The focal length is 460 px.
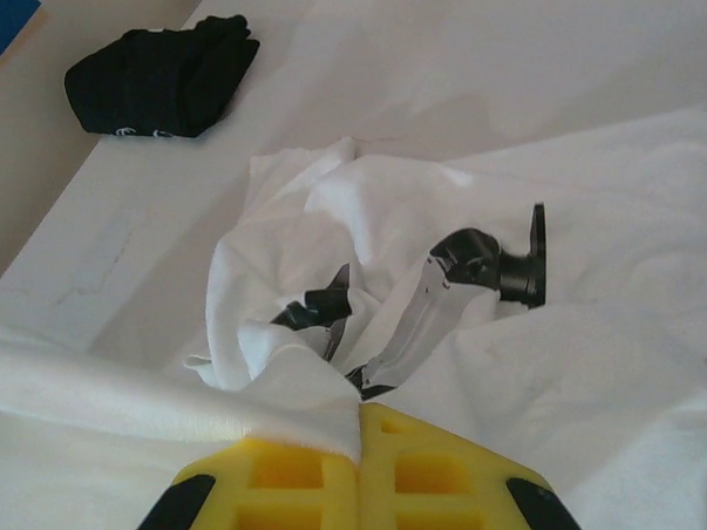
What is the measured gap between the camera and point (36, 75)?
0.64m

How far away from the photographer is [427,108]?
431 millimetres

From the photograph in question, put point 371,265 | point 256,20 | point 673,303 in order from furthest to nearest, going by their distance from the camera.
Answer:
point 256,20 → point 371,265 → point 673,303

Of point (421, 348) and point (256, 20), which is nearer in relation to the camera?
point (421, 348)

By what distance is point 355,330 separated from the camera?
0.32 metres

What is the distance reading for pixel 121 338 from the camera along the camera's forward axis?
472 mm

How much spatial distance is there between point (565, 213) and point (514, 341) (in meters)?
0.12

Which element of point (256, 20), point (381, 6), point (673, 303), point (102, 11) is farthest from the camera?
point (102, 11)

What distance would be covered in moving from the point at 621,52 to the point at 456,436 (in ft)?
1.35

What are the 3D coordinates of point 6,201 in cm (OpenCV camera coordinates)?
(-49.6, -9.1, 65.1)

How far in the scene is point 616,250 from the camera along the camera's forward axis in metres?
0.30

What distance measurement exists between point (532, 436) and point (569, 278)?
0.375ft

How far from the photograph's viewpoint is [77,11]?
0.66 meters

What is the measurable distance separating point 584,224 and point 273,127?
33.9cm

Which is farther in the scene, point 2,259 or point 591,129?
point 2,259

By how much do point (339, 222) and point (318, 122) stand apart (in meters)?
0.15

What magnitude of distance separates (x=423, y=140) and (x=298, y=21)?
287 mm

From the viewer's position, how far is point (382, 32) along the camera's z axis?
50.2 centimetres

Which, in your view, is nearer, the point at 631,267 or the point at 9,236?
the point at 631,267

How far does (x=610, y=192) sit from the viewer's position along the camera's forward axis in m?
0.33

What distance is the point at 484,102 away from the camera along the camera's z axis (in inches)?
15.99

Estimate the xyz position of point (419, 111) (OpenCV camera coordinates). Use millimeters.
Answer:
(62, -145, 433)

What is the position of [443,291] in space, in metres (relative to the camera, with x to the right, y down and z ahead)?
(0.058, 0.017, 0.298)
